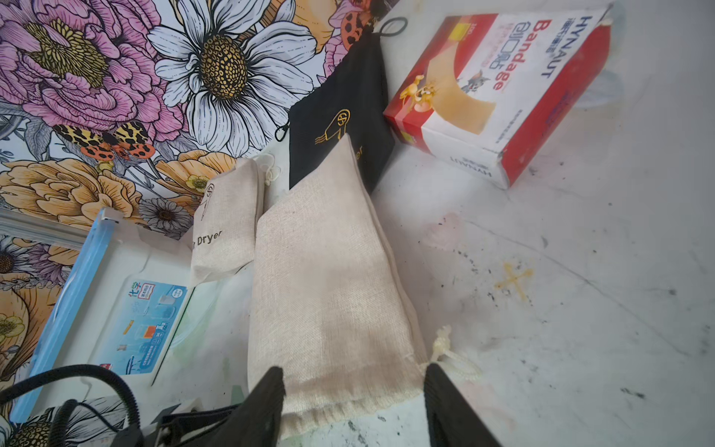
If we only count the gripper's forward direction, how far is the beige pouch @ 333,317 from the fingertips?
Approx. 8.8 cm
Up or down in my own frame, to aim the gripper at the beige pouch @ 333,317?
Down
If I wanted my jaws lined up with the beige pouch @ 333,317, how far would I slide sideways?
1.5 cm to the left
